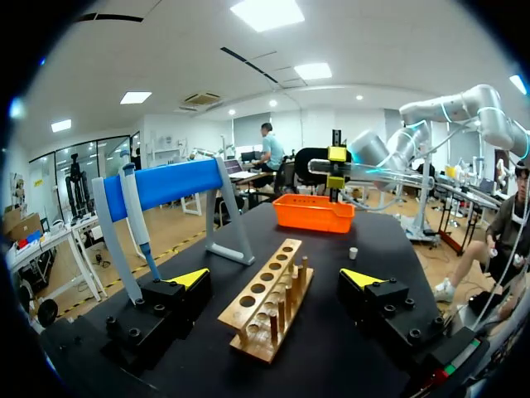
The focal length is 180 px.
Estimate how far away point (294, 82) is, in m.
3.07
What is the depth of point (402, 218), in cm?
217.3
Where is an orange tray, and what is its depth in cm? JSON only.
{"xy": [315, 211], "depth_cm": 57.8}
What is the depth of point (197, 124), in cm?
477.5
